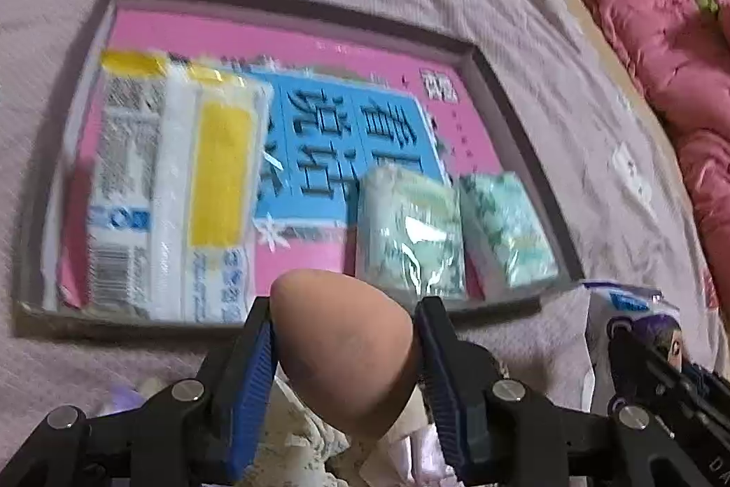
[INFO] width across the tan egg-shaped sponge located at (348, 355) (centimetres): 4.2
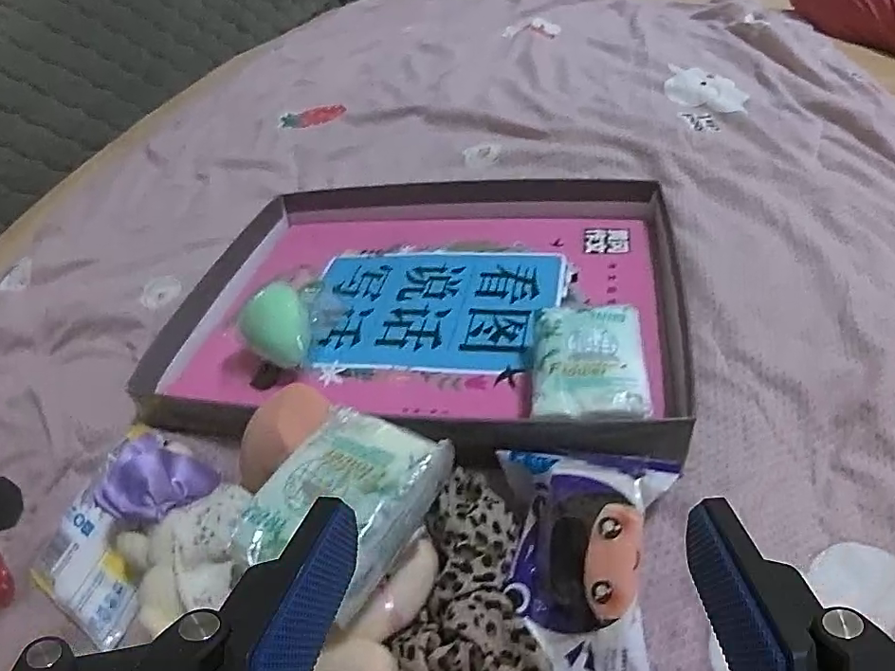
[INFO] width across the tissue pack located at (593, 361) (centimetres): 5.1
